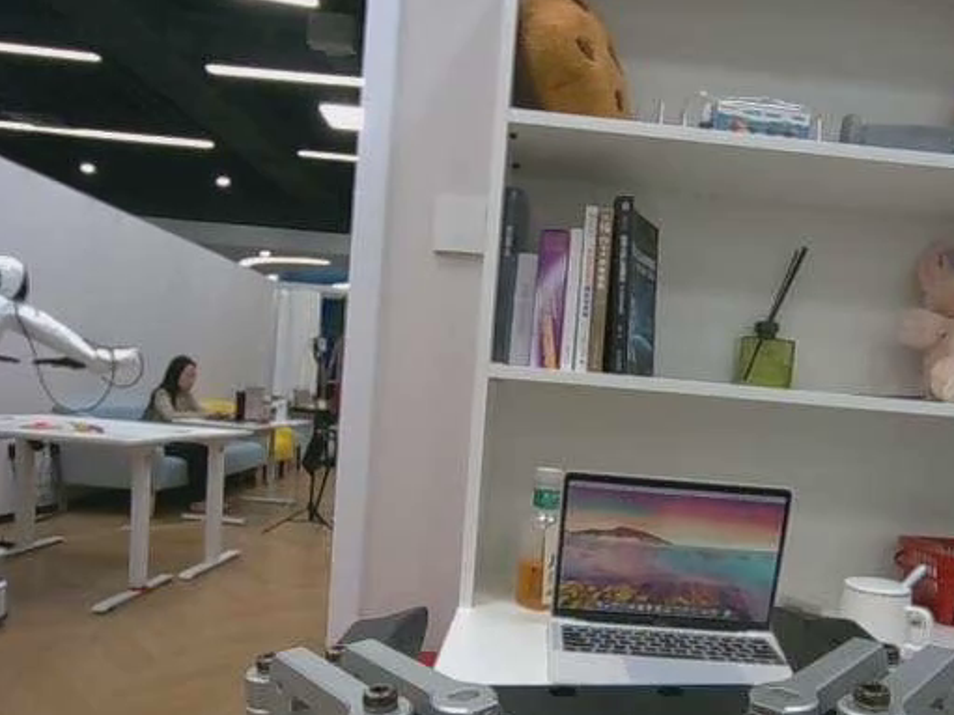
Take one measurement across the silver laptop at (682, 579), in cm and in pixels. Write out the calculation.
True size ≈ 28.4 cm
Edge pixels: (555, 578), (776, 581)
Size in pixels = √((776 - 555)² + (581 - 578)²) = 221 px
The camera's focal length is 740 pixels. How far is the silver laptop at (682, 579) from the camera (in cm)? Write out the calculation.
Depth = focal length · true size / size in pixels = 740 · 28.4 / 221 = 95.1 cm
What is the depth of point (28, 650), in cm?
253.4
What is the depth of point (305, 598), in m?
3.34
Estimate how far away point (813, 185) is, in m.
1.10
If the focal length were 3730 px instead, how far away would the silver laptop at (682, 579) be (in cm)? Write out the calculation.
Depth = focal length · true size / size in pixels = 3730 · 28.4 / 221 = 479.3 cm
